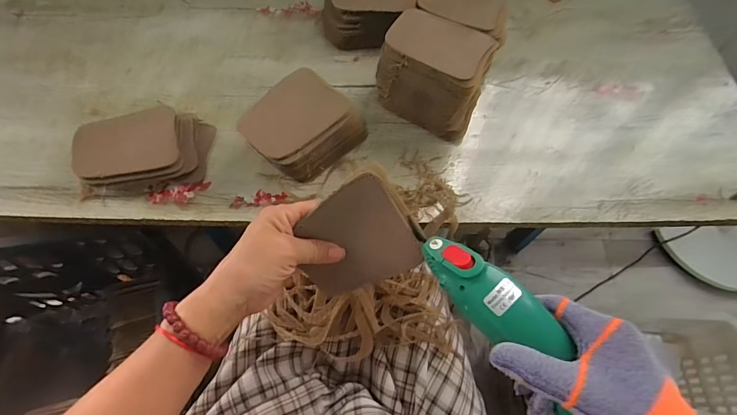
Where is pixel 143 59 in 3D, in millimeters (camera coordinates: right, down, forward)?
(-330, -216, 584)

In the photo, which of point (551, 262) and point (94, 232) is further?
point (551, 262)

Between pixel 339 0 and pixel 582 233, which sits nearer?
pixel 339 0

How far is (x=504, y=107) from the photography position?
577 mm

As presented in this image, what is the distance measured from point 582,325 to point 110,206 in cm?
49.1

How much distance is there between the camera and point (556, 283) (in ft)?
3.296

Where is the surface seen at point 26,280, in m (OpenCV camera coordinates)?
(-0.547, 0.117, 0.626)

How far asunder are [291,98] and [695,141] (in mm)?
557

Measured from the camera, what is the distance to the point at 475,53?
0.471m

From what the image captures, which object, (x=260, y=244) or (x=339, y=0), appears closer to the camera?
(x=260, y=244)

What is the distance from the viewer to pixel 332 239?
0.349 metres

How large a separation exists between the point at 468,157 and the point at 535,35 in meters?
0.288

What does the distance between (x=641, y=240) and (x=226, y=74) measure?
108.8 cm

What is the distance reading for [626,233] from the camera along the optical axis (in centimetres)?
107.7

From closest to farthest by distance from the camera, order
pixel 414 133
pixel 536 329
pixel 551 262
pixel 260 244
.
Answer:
pixel 536 329, pixel 260 244, pixel 414 133, pixel 551 262

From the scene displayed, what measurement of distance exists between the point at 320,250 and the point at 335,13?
0.406 metres

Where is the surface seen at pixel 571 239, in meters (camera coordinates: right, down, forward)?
(0.542, 0.087, 1.071)

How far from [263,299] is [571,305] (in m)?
0.232

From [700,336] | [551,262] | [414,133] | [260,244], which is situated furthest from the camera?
[551,262]

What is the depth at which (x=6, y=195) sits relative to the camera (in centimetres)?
45.7

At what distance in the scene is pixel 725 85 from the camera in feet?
2.015

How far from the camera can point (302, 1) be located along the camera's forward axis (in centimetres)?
66.0

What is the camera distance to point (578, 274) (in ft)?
3.415
